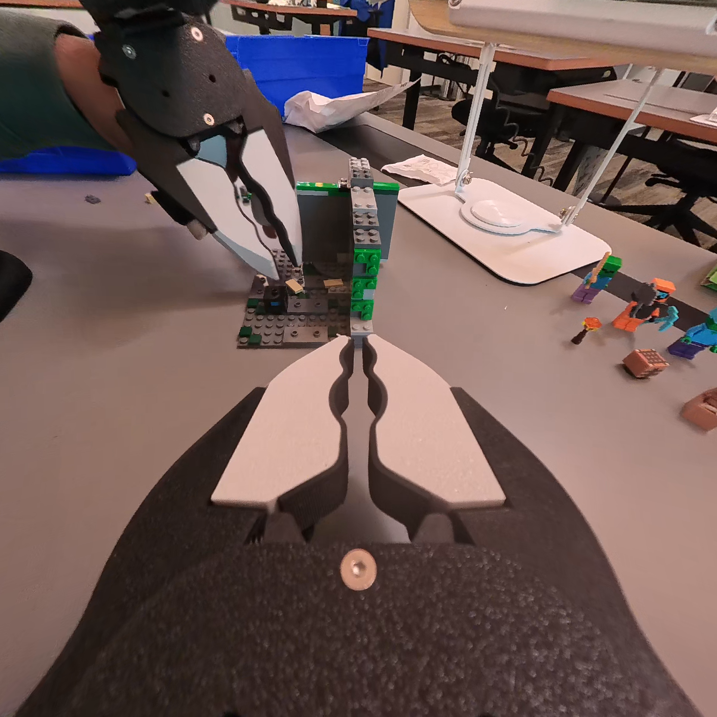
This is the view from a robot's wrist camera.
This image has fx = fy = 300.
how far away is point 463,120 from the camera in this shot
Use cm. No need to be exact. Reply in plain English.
From the viewpoint of this photo, point 463,120 is 191 cm away.

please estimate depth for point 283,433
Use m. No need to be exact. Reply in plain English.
Looking through the camera, point 283,433 is about 0.08 m away.

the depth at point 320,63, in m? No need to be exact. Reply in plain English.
The camera sees point 320,63 at a depth of 0.55 m.

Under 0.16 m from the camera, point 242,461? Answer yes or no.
Yes.

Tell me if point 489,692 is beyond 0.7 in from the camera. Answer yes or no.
Yes.

